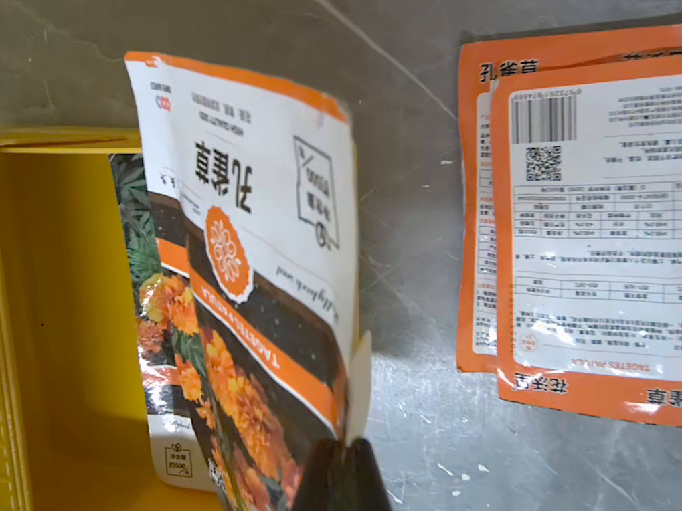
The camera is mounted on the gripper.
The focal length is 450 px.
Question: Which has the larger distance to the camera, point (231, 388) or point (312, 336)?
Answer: point (231, 388)

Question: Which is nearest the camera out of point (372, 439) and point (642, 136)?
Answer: point (642, 136)

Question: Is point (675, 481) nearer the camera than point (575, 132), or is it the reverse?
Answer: point (575, 132)

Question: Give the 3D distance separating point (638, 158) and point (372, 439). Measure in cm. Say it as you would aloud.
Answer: twenty-two centimetres

